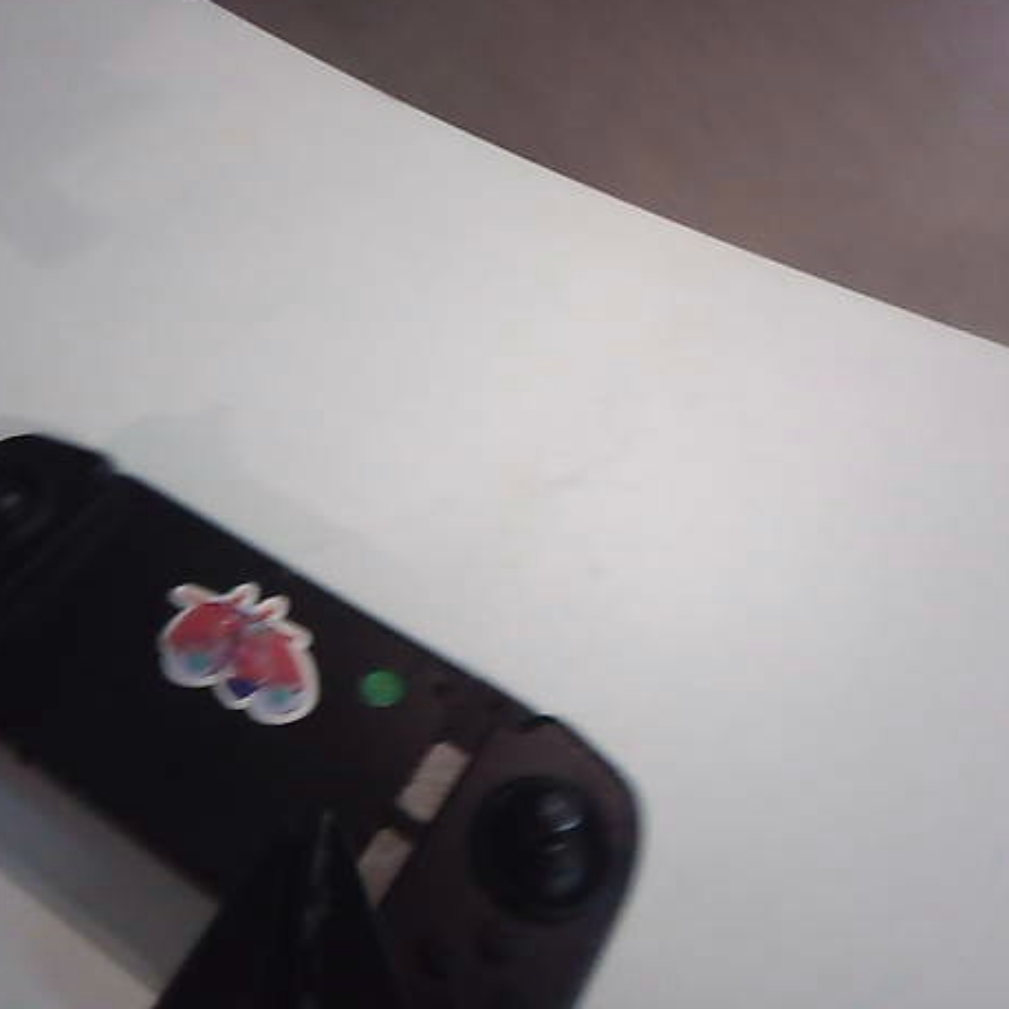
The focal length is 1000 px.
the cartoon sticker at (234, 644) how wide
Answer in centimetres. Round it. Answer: 3 cm.
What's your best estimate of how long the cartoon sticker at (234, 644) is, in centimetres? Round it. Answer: 4 cm.
